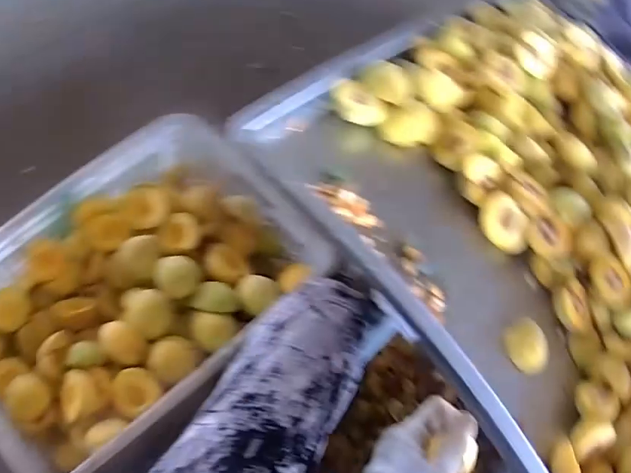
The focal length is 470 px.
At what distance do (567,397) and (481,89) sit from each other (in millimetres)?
434

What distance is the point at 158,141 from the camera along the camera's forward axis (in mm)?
718

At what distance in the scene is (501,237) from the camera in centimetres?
57.3

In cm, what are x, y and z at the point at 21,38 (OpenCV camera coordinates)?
(-84.0, -68.3, 117.8)

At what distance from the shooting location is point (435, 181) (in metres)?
0.621

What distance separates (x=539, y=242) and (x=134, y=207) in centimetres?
56.7

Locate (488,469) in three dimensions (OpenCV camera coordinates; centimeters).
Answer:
(31.5, 35.0, 67.6)

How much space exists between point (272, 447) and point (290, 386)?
62 mm

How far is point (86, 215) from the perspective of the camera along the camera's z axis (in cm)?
65.0

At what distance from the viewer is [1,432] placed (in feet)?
1.374

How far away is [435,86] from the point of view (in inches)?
25.10

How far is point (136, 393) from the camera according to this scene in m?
0.548

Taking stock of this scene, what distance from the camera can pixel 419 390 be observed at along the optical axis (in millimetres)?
745

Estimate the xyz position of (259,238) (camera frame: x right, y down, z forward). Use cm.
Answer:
(-8.3, 0.3, 69.0)

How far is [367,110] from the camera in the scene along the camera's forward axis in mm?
587
